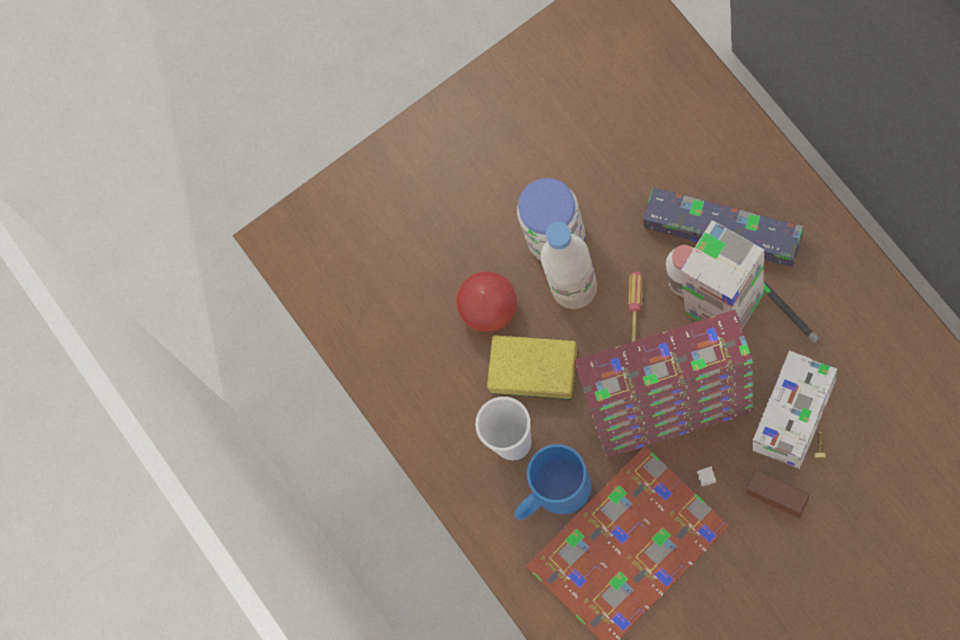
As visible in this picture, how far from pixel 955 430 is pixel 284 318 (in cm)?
125.9

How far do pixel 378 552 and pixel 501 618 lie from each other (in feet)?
0.74

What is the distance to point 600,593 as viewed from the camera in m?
2.58

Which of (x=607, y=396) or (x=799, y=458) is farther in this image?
(x=799, y=458)

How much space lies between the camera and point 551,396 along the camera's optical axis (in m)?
2.65

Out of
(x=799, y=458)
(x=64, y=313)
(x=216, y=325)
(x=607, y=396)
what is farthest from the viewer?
(x=216, y=325)

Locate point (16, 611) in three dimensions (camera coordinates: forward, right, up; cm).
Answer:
(336.0, -75.5, -47.5)

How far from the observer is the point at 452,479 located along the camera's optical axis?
2.65m

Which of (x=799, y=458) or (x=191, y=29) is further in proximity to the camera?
(x=191, y=29)

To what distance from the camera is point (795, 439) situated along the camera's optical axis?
253.5 cm

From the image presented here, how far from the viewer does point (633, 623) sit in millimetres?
2573

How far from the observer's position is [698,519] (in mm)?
2587

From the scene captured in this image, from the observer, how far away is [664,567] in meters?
2.58

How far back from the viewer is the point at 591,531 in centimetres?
260.1

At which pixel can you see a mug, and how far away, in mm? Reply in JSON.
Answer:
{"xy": [556, 482], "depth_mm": 2629}

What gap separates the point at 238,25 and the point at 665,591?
1469mm

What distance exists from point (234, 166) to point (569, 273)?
44.10 inches

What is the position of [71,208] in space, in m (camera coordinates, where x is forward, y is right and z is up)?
(3.534, -0.700, 0.191)
